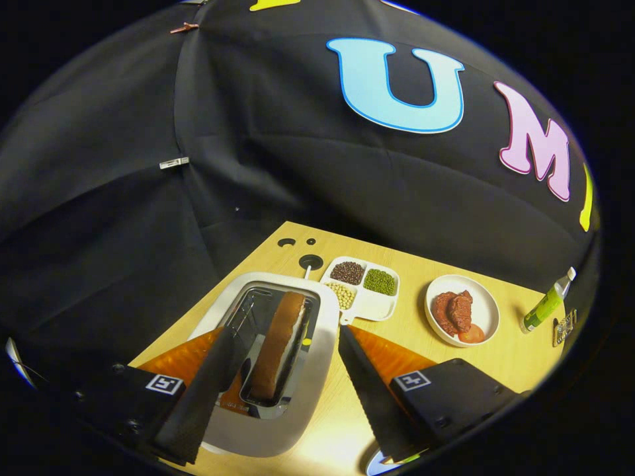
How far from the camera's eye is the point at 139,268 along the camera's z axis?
49.7cm

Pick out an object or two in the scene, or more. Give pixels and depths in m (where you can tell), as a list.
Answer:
- white plate [484,307]
- white divided dish [368,307]: 0.376 m
- green bottle [547,303]
- white toaster [315,371]: 0.135 m

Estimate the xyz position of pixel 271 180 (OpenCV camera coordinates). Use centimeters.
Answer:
(-13.6, -20.4, 63.0)

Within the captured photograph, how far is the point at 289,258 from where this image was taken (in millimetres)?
516

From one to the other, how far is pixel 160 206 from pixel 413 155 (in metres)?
0.73

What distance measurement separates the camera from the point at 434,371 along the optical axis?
6.8cm

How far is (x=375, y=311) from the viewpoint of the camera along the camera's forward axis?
0.37 m

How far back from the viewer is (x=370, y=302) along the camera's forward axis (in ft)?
1.27

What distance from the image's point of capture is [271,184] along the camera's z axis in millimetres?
639

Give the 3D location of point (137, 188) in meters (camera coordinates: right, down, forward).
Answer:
(-0.502, -0.174, 0.443)

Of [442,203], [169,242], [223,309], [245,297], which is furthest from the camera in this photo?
[169,242]

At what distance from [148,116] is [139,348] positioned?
2.944ft

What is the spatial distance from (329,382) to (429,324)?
23.0 cm

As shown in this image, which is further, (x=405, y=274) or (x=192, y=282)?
(x=192, y=282)

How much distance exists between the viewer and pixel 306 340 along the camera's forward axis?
6.34 inches

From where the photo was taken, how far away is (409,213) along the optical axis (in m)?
0.54

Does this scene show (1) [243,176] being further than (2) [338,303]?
Yes

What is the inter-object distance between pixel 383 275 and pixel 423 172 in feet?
0.97
